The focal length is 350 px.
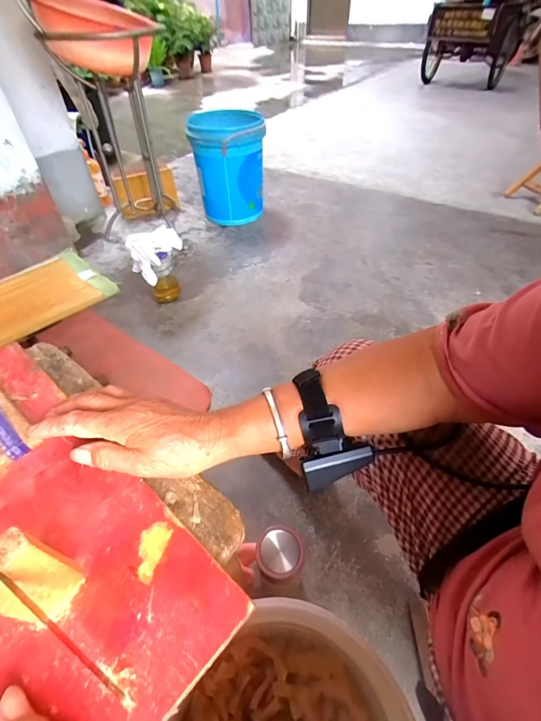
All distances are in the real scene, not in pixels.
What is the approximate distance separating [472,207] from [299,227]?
0.869 m

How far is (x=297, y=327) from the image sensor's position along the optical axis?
1.068 meters

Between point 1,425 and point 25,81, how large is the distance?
1469 mm

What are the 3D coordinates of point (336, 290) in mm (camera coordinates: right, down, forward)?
(227, -241, 1210)

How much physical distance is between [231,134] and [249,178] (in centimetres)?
17.2

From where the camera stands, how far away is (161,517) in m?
0.264

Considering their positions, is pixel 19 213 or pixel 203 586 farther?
pixel 19 213

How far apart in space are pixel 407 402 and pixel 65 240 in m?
1.432

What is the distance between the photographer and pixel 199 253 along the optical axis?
1.387 meters

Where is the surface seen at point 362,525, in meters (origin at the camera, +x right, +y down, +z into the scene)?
(0.178, 0.319, 0.679)

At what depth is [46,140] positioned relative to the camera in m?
1.329

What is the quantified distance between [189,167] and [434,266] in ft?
5.112

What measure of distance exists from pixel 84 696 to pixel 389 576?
0.557 m

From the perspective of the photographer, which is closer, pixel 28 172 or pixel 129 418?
pixel 129 418

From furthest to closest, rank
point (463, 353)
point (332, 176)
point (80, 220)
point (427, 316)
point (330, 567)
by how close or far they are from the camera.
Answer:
point (332, 176), point (80, 220), point (427, 316), point (330, 567), point (463, 353)

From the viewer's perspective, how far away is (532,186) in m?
1.690

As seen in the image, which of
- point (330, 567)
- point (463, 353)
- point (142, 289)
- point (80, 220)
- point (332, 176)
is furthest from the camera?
point (332, 176)

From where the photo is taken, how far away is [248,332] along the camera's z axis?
1.056m

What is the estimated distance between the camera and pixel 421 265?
130.3 centimetres

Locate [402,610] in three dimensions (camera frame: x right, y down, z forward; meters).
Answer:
(0.218, 0.415, 0.584)

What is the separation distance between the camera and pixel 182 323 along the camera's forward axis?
3.607ft

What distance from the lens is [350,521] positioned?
686mm

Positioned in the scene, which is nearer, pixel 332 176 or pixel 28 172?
pixel 28 172
